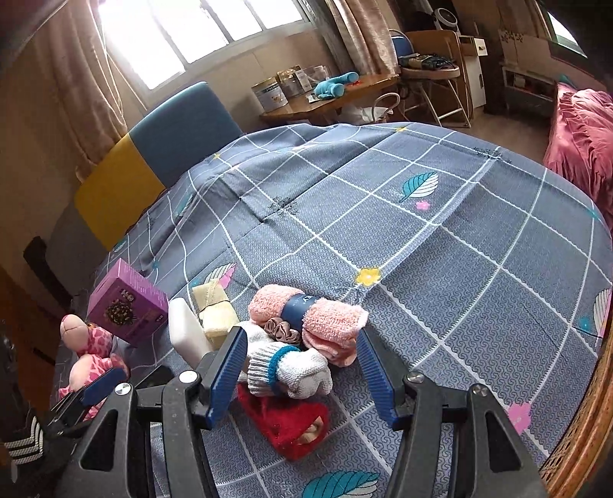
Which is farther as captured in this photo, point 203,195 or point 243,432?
point 203,195

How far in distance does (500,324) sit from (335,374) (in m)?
0.157

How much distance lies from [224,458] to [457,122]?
205.1 centimetres

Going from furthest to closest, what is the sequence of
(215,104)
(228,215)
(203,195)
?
(215,104) > (203,195) > (228,215)

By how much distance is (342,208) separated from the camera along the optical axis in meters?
0.325

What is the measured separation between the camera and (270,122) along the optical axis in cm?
96.0

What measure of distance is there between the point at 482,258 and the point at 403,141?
295 millimetres

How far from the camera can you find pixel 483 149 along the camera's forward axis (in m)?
0.278

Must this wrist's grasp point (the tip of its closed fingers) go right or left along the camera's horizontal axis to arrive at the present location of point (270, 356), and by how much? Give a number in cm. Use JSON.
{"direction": "left", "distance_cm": 2.4}

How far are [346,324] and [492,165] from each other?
33.6 centimetres

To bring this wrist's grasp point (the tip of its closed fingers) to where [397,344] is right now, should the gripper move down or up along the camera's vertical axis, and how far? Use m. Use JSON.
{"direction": "down", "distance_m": 0.029}

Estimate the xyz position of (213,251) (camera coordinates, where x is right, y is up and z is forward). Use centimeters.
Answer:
(-15.4, 2.8, 39.5)

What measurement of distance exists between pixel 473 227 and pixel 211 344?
319 millimetres

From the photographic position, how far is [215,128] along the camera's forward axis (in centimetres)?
75.0

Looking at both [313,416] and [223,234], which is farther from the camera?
[223,234]

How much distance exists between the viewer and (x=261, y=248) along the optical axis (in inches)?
13.29

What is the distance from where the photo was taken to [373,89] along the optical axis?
695mm

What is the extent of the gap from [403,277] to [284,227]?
0.630 feet

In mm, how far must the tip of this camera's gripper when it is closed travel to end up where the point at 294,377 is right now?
40

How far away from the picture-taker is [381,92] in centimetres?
73.4

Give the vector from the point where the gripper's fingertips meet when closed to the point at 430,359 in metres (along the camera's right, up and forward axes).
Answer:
(0.103, -0.038, 0.031)

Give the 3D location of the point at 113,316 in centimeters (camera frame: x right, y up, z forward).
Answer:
(-29.2, -7.7, 27.3)

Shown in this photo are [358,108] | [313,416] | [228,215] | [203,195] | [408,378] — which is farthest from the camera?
[358,108]

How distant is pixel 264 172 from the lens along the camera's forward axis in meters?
0.448

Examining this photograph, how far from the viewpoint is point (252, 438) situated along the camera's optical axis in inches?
6.99

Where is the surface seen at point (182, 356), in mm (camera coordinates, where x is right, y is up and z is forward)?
(-104, -78, 178)
